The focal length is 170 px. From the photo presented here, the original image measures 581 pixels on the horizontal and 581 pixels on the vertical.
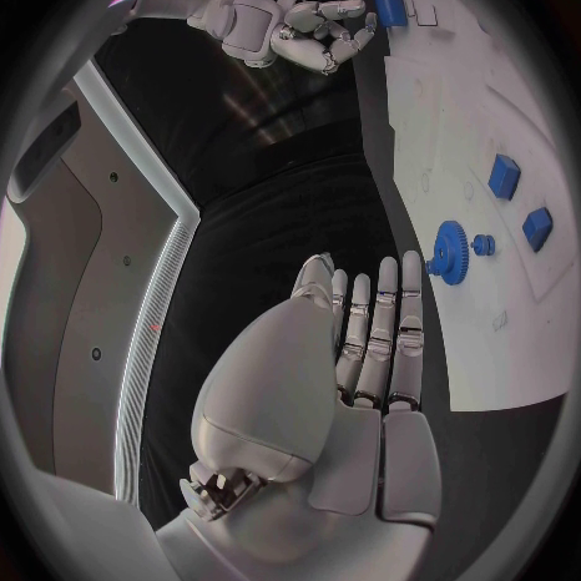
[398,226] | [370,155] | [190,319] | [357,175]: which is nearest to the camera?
[398,226]

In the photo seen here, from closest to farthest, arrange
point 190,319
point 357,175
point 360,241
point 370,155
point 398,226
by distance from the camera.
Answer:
point 398,226
point 370,155
point 360,241
point 357,175
point 190,319

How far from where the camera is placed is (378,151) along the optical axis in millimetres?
353

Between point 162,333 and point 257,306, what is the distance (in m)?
0.972

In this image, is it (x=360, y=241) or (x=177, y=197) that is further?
(x=177, y=197)

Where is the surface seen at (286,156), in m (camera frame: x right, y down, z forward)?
(-0.031, -0.744, 1.031)

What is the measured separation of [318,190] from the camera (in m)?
0.879

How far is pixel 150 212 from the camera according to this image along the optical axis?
1013 millimetres

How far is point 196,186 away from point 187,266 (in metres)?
0.577

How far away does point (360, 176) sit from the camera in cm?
79.1

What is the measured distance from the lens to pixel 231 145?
3.222 ft

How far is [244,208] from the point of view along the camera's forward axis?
44.10 inches

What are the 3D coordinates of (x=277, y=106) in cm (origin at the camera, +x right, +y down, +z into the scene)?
(-7.9, -88.2, 78.1)

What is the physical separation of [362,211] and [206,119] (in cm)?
109.2

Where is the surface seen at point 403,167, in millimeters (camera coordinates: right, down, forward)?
(197, -174, 227)

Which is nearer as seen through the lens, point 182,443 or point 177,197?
point 182,443

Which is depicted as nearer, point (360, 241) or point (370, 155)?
point (370, 155)

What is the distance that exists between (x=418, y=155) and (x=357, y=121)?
923 mm

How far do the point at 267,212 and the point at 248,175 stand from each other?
1.369ft

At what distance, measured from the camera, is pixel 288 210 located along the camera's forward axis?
0.921 m

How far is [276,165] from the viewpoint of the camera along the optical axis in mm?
1091

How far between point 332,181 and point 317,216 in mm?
220

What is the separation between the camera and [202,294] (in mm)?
1027
